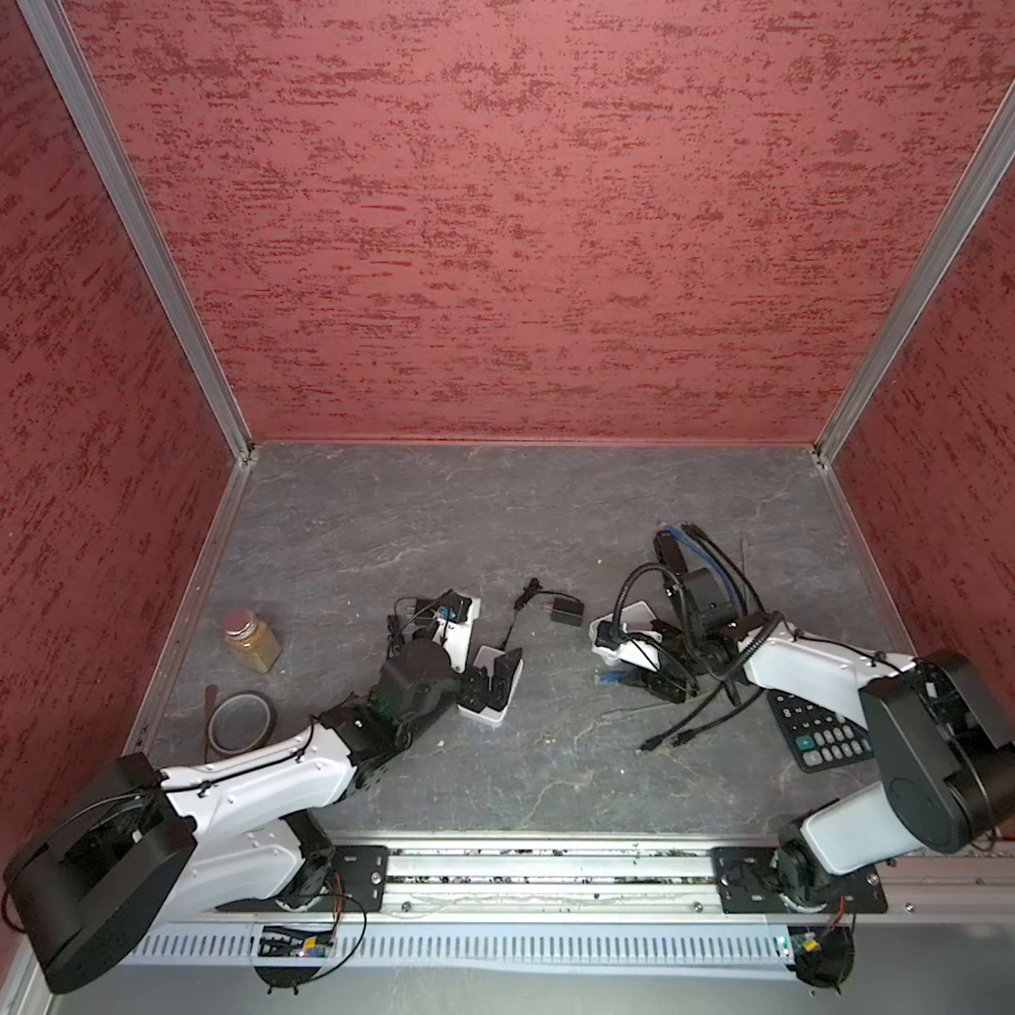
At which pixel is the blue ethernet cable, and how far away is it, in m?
(673, 530), 1.098 m
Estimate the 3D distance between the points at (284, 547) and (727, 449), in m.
0.876
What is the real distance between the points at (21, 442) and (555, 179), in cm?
75.7
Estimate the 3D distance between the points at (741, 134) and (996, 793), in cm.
80.5
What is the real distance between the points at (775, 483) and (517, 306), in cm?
60.5
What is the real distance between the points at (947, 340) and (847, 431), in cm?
29.4
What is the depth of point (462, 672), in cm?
74.7
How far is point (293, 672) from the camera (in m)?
0.933
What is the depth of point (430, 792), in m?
0.823
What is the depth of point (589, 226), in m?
0.921
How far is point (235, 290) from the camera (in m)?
1.012
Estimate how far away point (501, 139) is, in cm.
82.6
